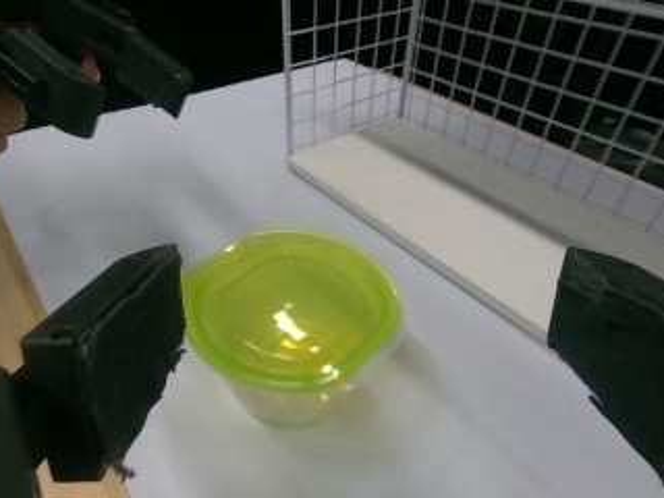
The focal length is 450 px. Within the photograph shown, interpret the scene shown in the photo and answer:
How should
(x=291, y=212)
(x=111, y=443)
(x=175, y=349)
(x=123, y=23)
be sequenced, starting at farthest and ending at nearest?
(x=291, y=212) → (x=123, y=23) → (x=175, y=349) → (x=111, y=443)

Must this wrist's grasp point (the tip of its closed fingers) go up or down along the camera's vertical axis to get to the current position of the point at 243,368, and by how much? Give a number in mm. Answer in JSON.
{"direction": "down", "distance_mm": 44}

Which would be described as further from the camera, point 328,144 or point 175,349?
point 328,144

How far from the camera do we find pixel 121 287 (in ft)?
0.233

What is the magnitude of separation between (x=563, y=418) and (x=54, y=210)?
15.69 inches

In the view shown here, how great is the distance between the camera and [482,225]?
0.355 meters

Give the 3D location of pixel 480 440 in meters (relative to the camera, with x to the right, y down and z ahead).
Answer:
(0.077, 0.100, 0.235)

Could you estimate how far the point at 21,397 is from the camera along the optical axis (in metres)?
0.060

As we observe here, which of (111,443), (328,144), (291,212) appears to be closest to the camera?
(111,443)

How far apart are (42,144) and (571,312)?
51.6cm

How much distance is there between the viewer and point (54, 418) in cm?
6.2

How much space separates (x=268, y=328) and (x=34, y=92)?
0.479 ft

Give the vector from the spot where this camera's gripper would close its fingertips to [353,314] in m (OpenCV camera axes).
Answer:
(0.005, 0.027, 0.120)

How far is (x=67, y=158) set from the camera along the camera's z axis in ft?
1.424

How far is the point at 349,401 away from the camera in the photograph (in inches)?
9.81

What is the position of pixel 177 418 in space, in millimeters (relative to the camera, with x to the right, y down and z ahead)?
(-82, 90, 238)

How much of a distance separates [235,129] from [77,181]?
0.169 metres

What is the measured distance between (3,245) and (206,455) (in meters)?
0.272

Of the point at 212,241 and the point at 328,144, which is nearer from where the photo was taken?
the point at 212,241

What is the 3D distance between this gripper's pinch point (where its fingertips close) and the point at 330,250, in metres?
0.133

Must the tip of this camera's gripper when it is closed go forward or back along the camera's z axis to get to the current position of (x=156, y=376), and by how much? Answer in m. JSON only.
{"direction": "back", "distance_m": 0.034}

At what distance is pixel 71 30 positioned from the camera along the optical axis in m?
0.224

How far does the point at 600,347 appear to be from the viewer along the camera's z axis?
0.078m

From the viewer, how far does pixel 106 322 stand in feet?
0.210

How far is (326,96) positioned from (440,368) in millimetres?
409

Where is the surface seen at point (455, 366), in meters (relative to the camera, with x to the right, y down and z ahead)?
(0.073, 0.070, 0.270)

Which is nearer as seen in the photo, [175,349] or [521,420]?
[175,349]
